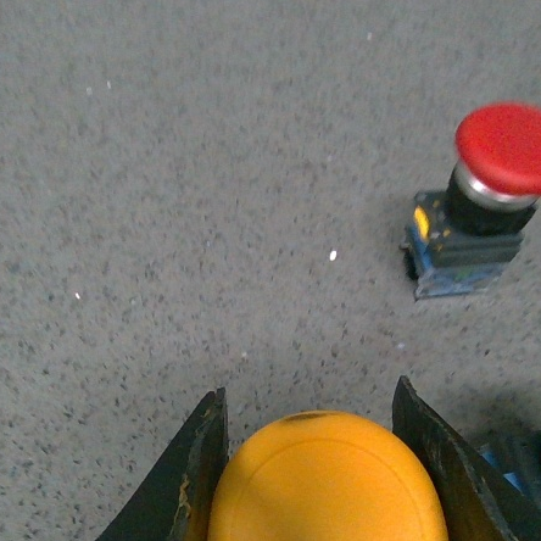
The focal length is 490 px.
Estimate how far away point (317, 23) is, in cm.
31.9
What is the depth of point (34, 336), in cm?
20.1
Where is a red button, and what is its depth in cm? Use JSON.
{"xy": [517, 148], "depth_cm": 15.2}
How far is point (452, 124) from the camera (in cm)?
26.9
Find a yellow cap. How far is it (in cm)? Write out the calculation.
Position in the image: (324, 498)
Edges: (215, 497), (436, 497)
Size in pixels = 436 - 215 = 221 px
Physical size ≈ 3.5 cm
Distance = focal length × physical size / size in pixels = 490 × 3.5 / 221 = 7.8 cm
